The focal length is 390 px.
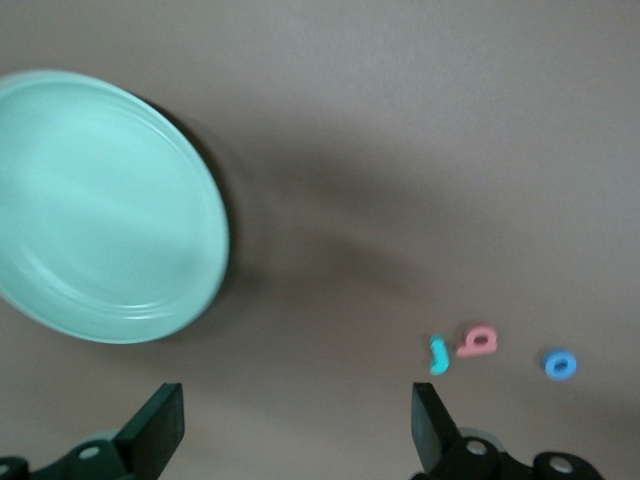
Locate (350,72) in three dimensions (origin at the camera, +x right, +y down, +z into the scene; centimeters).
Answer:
(1.8, -11.3, 25.3)

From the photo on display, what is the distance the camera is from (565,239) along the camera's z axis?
0.285 meters

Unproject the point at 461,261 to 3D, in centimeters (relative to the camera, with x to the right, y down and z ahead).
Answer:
(10.6, 1.3, 29.5)

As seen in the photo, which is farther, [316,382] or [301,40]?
[316,382]

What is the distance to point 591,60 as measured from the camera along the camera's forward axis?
0.797 feet

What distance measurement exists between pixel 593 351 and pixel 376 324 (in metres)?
0.181

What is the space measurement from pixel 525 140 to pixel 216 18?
8.64 inches

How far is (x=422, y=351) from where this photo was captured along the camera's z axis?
32.6cm

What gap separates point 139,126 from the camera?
0.266 meters

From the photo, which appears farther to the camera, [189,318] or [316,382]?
[316,382]

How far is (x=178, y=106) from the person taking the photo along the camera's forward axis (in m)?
0.266

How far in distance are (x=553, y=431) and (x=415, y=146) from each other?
0.290m

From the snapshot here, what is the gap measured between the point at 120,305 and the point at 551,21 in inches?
14.45

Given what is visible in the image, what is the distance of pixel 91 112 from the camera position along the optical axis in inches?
10.41

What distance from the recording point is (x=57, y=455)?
1.296 ft

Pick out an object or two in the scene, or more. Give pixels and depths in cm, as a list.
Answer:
- green plate (101, 209): 29.1 cm

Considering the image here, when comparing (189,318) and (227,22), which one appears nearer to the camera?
(227,22)

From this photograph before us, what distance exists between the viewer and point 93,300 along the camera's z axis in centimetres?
31.4
